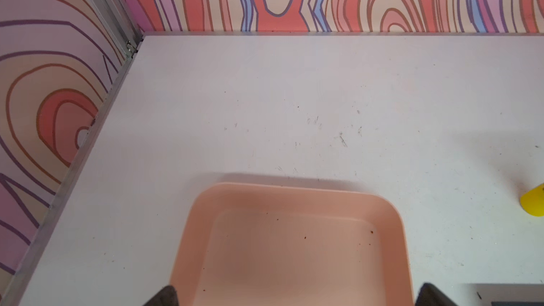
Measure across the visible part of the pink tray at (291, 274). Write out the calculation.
Physical size ≈ 18.7 cm
Edges: (171, 283), (410, 282)
Apparent size = sqrt((410 - 171)^2 + (283 - 282)^2) = 239 px
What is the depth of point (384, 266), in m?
0.225
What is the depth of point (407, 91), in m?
0.347
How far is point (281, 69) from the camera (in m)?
0.368
